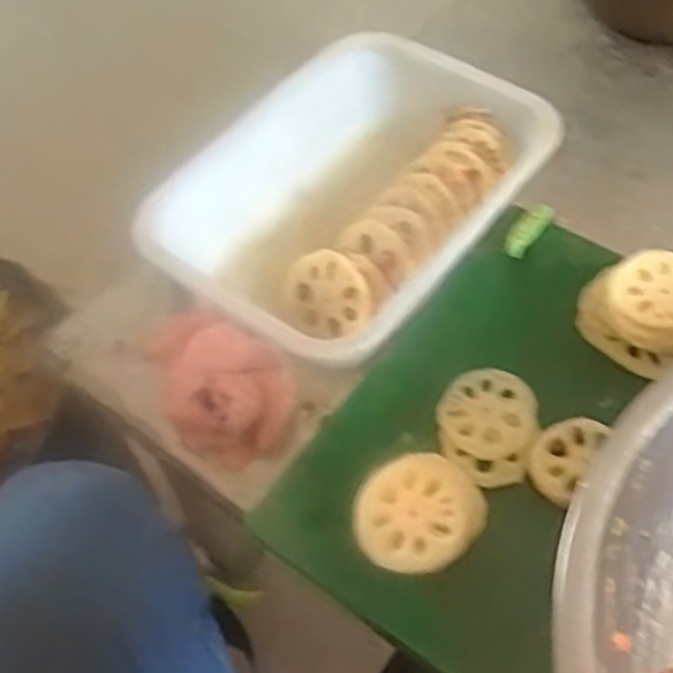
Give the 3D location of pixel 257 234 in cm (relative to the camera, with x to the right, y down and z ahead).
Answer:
(-6.0, -7.8, 64.0)

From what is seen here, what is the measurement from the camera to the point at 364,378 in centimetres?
56.5

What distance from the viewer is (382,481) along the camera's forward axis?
496 millimetres

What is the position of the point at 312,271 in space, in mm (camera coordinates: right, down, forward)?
(-16, -45, 581)

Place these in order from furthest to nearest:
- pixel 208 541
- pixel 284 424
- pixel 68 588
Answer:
pixel 208 541
pixel 284 424
pixel 68 588

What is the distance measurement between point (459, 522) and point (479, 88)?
36.0 centimetres

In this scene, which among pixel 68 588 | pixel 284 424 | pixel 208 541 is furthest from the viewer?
pixel 208 541

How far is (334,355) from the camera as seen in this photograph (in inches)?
20.85

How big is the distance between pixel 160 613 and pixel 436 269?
276mm

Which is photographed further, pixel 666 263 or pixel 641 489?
pixel 666 263

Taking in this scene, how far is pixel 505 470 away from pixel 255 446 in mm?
163

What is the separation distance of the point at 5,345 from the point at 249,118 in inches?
12.73

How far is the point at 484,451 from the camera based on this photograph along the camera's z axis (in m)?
0.51

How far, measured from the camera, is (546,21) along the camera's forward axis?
32.50 inches

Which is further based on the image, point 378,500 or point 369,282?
point 369,282

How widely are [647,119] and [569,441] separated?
330 millimetres

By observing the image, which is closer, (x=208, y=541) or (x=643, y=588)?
(x=643, y=588)

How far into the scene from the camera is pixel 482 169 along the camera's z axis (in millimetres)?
619

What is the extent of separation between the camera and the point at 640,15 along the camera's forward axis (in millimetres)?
768

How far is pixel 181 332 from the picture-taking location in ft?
1.88

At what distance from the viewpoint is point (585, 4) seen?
0.80 m

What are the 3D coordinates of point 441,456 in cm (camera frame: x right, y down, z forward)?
(6.6, 7.5, 51.6)

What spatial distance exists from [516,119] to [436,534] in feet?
1.12
